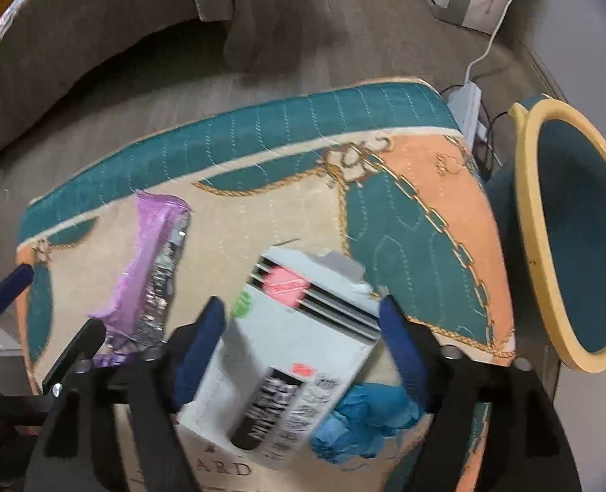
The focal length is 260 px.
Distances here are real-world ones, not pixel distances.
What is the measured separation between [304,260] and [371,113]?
11.8cm

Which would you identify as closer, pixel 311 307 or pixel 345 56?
pixel 311 307

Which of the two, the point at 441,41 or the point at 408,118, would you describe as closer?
the point at 408,118

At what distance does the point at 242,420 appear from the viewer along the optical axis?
0.381 feet

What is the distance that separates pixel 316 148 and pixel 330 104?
3.8 cm

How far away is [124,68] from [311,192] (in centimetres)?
87.5

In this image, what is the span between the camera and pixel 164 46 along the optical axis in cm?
54.8

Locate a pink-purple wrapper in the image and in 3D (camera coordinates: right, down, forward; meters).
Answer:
(147, 262), at (-0.101, 0.011, 0.149)

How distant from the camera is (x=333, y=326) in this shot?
0.383ft

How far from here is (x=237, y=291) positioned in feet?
0.531

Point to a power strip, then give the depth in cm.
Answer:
[470,106], 34.9 cm

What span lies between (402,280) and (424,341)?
0.235ft

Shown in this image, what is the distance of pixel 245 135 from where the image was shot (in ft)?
0.549

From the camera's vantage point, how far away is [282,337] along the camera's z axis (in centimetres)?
11.8

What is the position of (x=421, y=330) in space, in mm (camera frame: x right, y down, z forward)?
(43, 31, 85)

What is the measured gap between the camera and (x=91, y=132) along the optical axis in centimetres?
50.8

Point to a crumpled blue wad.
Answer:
[365,422]

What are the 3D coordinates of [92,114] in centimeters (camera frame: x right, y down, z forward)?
(-63.5, -38.7, 52.4)

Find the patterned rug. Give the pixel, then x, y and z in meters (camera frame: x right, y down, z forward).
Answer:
[263,221], at (-0.025, -0.015, 0.165)

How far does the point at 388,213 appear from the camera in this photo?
6.10 inches

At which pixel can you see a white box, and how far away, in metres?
(305, 341), 0.117 metres

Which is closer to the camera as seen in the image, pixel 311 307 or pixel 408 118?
pixel 311 307
